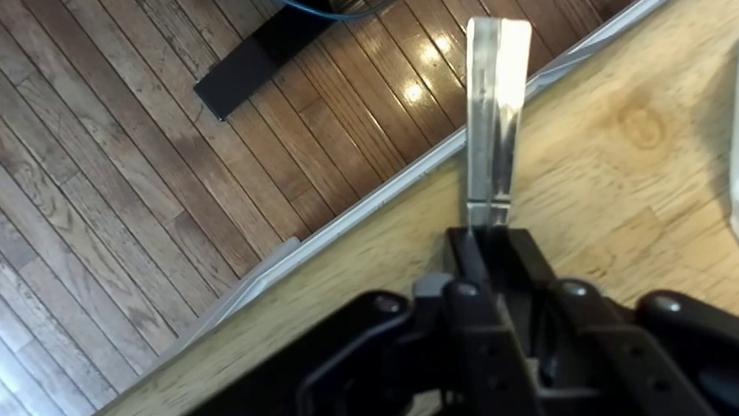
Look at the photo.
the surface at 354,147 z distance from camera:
109.2 cm
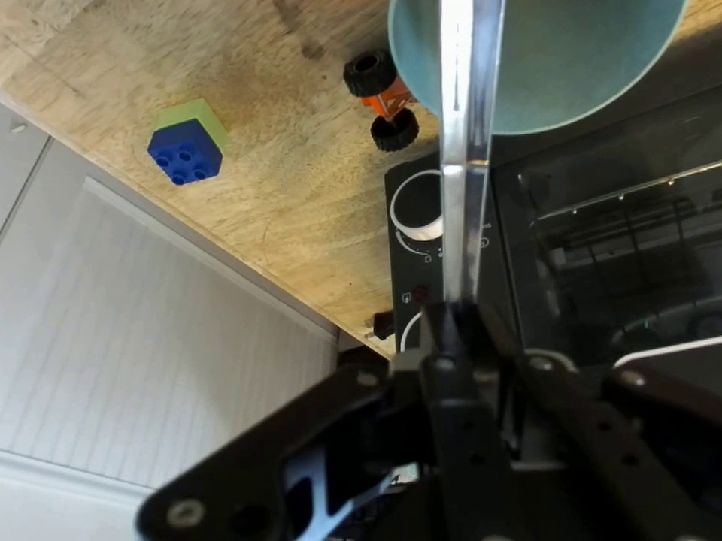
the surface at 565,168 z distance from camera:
31.6 cm
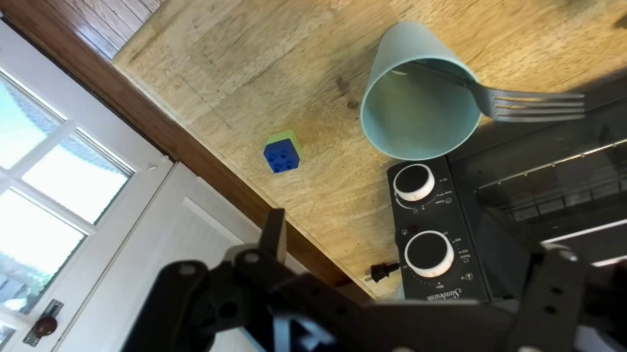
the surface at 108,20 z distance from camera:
134.0 cm
